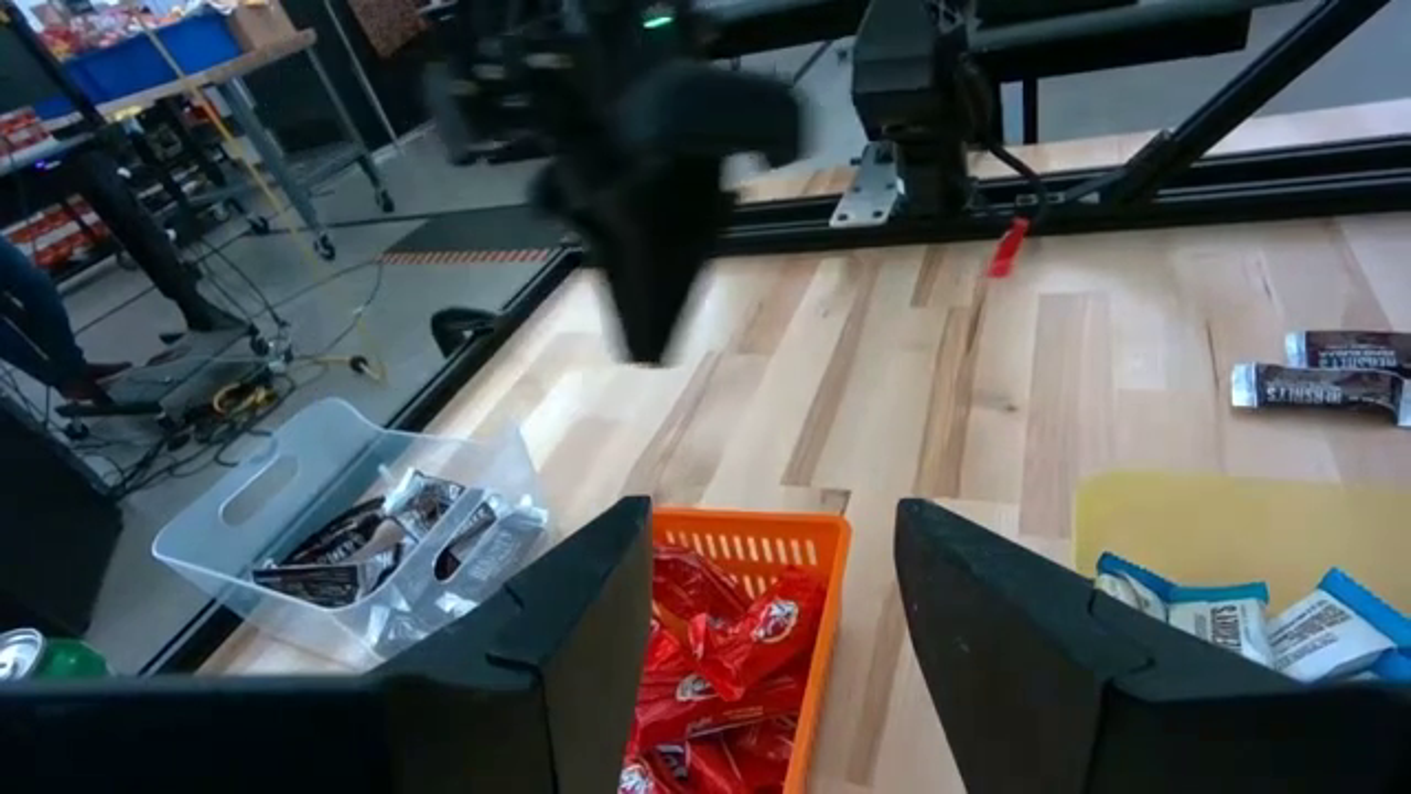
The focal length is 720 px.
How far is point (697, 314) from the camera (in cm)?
60.4
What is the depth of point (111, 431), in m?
2.988
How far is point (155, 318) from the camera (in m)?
3.774
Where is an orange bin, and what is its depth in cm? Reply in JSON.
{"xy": [757, 543], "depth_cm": 33.1}
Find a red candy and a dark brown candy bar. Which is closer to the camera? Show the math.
Red candy: pixel (741, 649), depth ≈ 28.2 cm
Dark brown candy bar: pixel (1266, 384), depth ≈ 36.0 cm
Compare the depths: 28.2 < 36.0
Answer: red candy
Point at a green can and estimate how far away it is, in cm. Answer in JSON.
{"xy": [36, 658], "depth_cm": 28.2}
